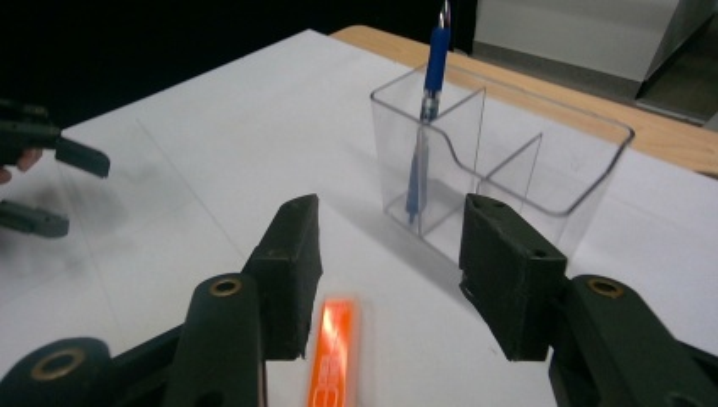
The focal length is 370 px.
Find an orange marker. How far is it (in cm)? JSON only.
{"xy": [332, 356], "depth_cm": 19.8}
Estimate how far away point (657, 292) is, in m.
0.22
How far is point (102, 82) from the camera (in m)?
0.94
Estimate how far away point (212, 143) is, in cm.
39.4
